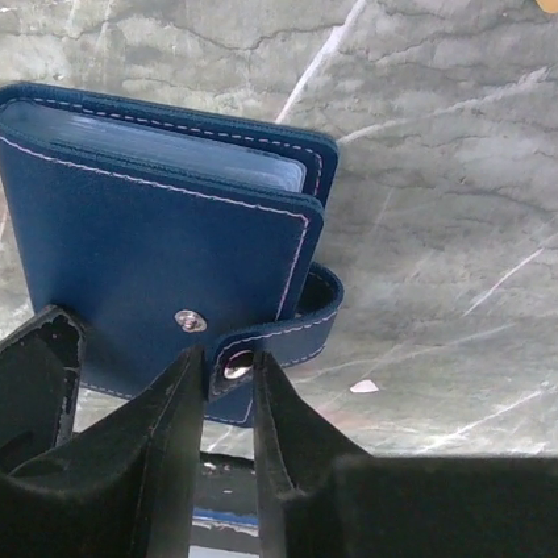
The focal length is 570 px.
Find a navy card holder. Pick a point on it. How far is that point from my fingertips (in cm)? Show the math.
Where the fingertips would meet: pixel (226, 358), depth ≈ 14.9 cm
Navy card holder: pixel (166, 198), depth ≈ 12.1 cm
Forward = object depth − fingertip depth = 12.1 − 14.9 = -2.8 cm
Right of the fingertips ≈ -1.2 cm
Down from the fingertips ≈ -3.7 cm
Total distance = √(forward² + right² + down²) = √((-2.8)² + (-1.2)² + (-3.7)²) = 4.8 cm
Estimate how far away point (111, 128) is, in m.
0.124
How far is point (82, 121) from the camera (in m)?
0.125
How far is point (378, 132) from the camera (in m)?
0.126
